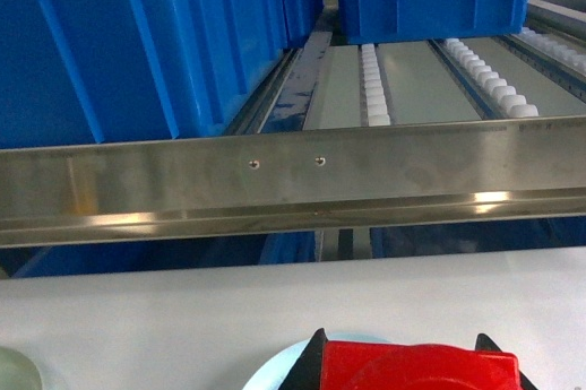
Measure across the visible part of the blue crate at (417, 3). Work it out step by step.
Actual span ≈ 31.8 cm
Edge pixels: (339, 3), (526, 3)
Span in the image = 526 - 339 = 187 px
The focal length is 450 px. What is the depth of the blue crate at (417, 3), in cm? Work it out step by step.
Distance from the camera = focal length * actual span / span in the image = 450 * 31.8 / 187 = 76.5 cm
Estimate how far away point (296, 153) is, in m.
0.373
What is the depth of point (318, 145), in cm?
37.0
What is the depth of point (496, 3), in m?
0.766
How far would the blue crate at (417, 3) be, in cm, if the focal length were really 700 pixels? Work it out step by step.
Distance from the camera = focal length * actual span / span in the image = 700 * 31.8 / 187 = 119.0 cm
